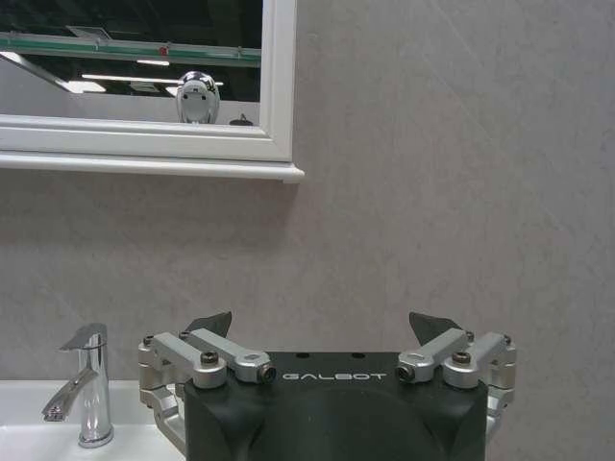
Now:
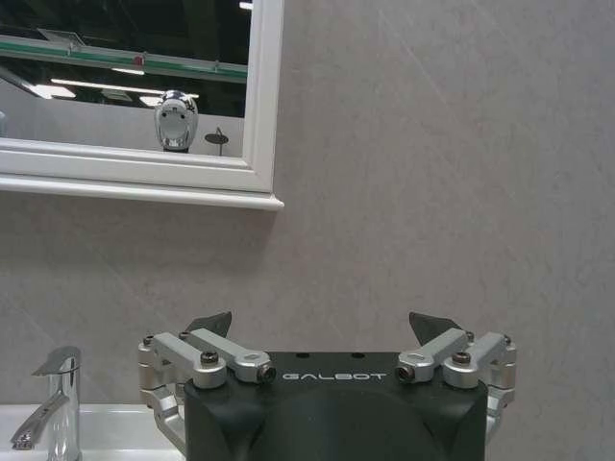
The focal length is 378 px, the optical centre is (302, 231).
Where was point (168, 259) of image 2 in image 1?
[190, 236]
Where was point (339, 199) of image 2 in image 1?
[364, 169]
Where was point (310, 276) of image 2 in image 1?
[335, 250]
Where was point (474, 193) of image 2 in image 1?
[509, 159]
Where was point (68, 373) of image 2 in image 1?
[96, 349]
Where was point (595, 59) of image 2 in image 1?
out of view
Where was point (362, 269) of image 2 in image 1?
[389, 243]
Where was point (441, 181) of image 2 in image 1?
[473, 147]
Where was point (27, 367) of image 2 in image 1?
[58, 344]
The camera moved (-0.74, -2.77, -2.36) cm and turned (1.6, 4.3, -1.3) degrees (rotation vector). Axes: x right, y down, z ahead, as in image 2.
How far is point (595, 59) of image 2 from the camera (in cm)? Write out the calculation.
In image 1: out of view, so can't triangulate
Depth ~ 71.6 cm
